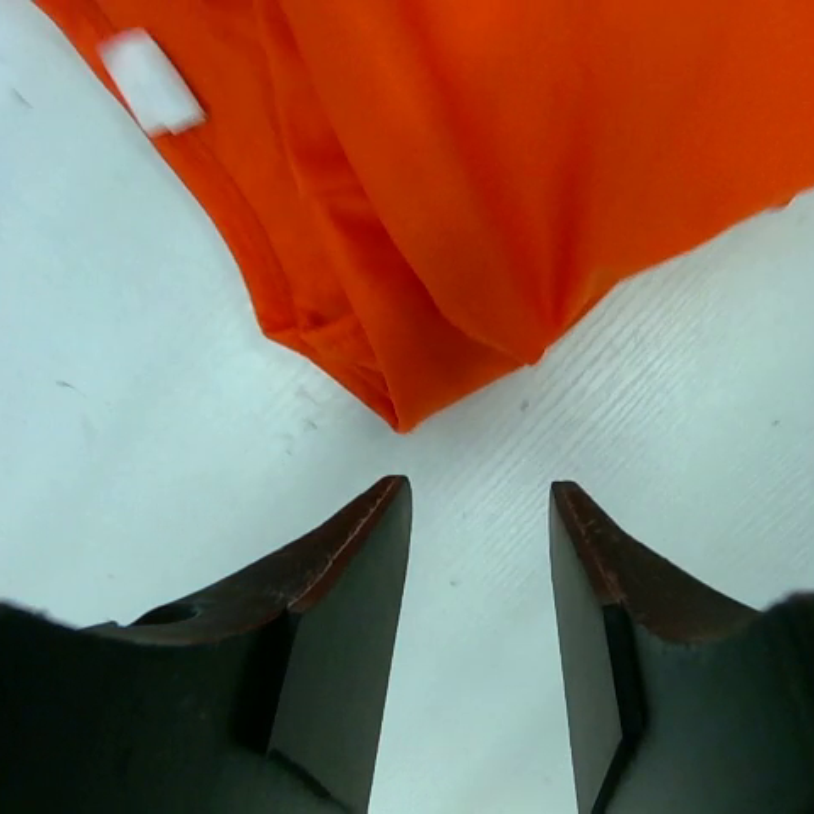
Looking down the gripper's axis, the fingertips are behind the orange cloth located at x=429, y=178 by 7.6 centimeters.
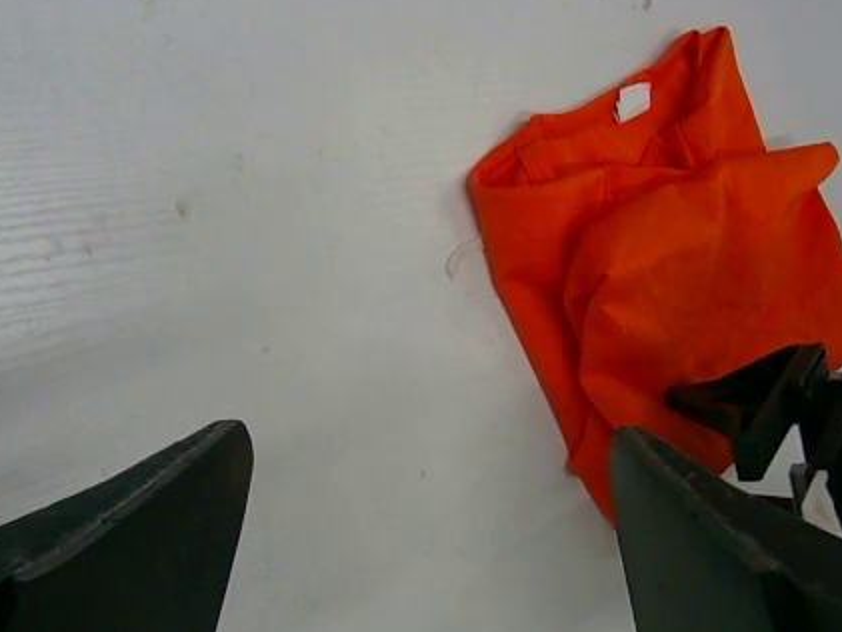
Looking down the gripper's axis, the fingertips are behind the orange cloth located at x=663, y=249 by 20.9 centimeters.
